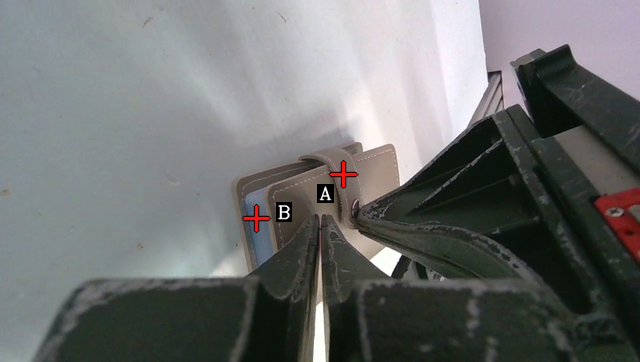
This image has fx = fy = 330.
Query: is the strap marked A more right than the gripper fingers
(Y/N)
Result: Y
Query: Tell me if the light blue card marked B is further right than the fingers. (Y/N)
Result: N
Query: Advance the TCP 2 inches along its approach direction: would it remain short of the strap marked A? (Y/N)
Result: N
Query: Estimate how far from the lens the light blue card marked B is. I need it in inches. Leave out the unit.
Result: 5.5
